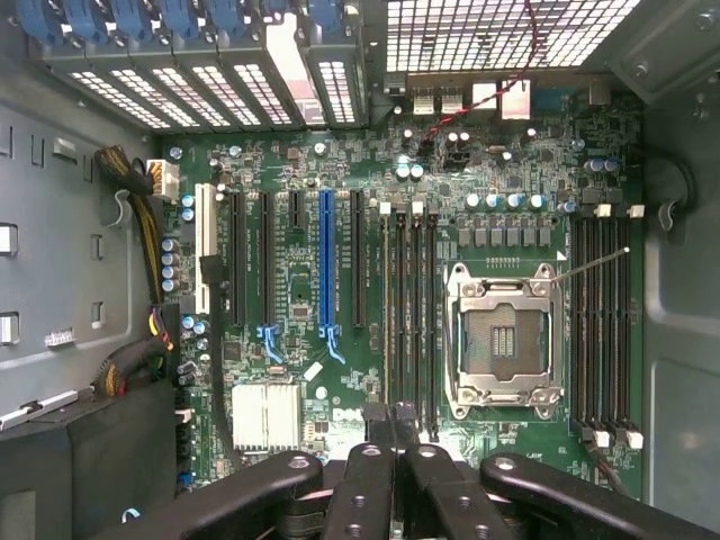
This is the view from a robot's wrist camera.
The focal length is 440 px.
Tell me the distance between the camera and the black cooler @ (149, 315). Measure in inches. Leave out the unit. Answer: No black cooler in this image.
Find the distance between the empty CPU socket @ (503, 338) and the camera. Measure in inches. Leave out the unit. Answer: 11.4
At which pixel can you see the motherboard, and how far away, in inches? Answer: (293, 293), 11.9 inches
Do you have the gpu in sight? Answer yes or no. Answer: No.
